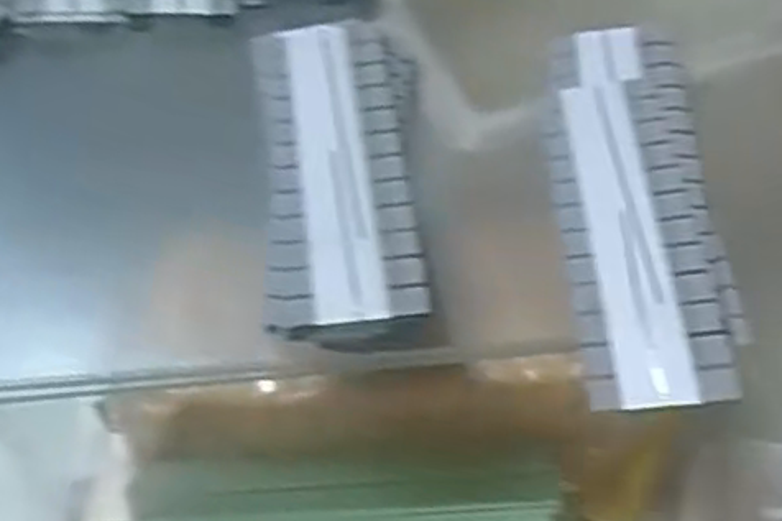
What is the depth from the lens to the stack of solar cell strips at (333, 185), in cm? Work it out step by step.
Edge pixels: (334, 22), (351, 348)
Physical span across the line of sight ≈ 10.2 cm
Span in pixels = sqrt((351 - 334)^2 + (348 - 22)^2) = 326 px
Focal length ≈ 1020 px
Depth = focal length * physical span / span in pixels = 1020 * 10.2 / 326 = 31.9 cm
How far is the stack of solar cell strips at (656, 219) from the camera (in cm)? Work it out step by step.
Edge pixels: (610, 27), (676, 407)
Physical span across the line of sight ≈ 11.7 cm
Span in pixels = sqrt((676 - 610)^2 + (407 - 27)^2) = 386 px
Depth = focal length * physical span / span in pixels = 1020 * 11.7 / 386 = 30.9 cm
